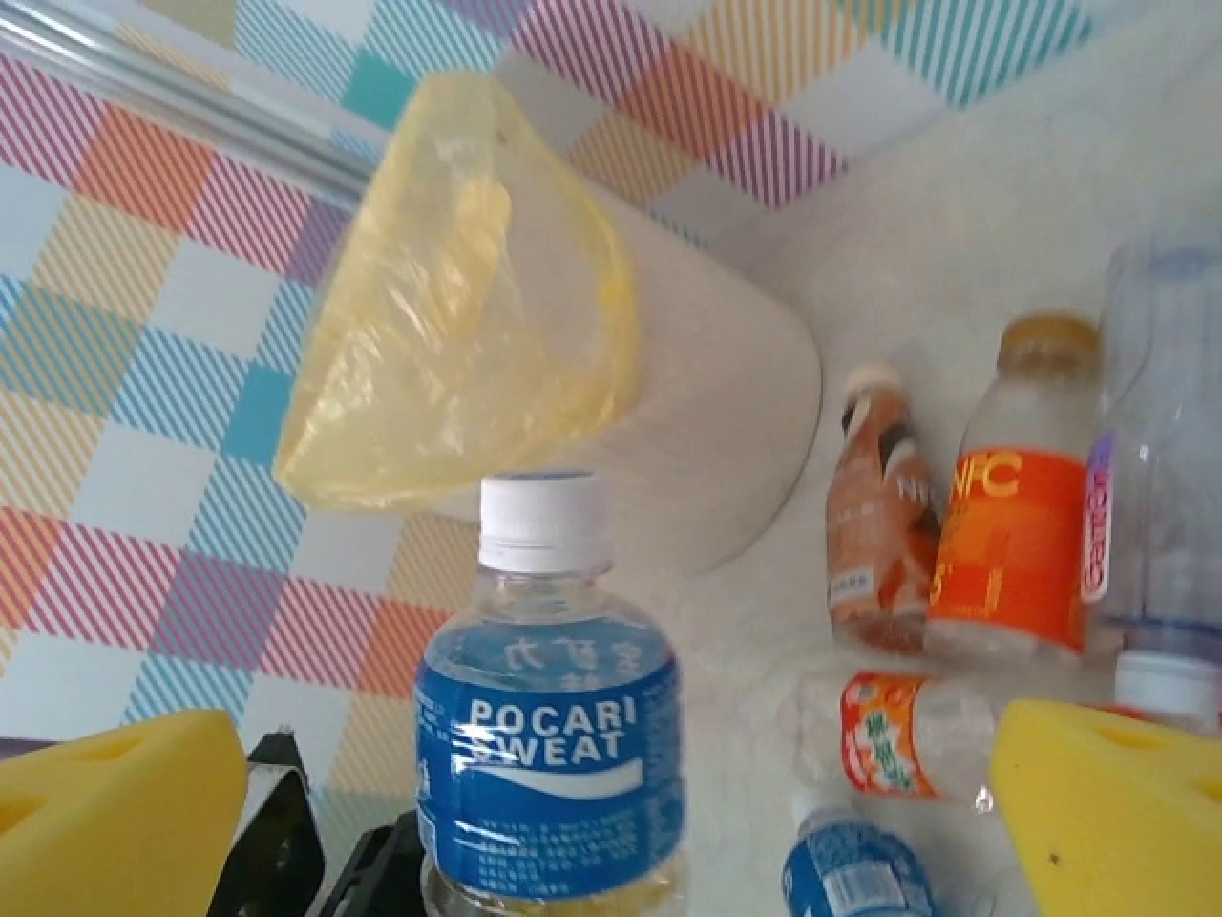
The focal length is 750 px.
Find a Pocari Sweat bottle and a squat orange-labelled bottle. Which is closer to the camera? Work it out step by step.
Pocari Sweat bottle: pixel (550, 763), depth ≈ 15.3 cm
Squat orange-labelled bottle: pixel (1012, 526), depth ≈ 29.6 cm
Depths: 15.3 < 29.6
Closer to the camera: Pocari Sweat bottle
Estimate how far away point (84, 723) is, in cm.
58.5
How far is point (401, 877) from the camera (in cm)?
21.9
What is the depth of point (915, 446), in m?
0.398
